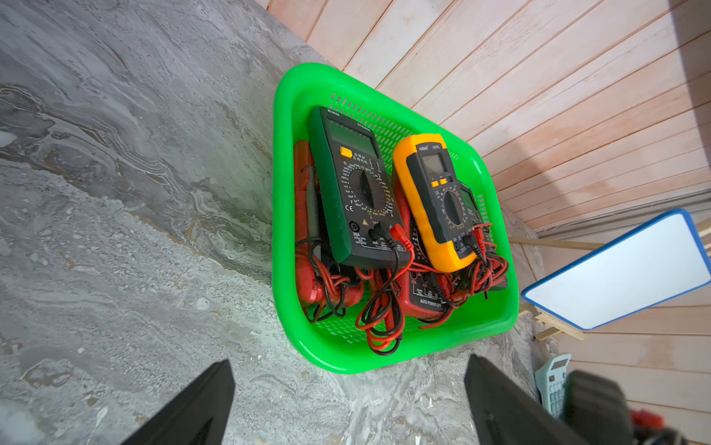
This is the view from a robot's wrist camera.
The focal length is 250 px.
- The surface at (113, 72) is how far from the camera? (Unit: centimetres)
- 22.6 cm
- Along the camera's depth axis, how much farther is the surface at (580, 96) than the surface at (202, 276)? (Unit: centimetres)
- 19.9 cm
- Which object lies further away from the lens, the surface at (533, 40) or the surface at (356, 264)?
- The surface at (533, 40)
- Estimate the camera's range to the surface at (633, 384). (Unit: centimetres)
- 56.3 cm
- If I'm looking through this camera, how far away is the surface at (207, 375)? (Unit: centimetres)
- 7.9 cm
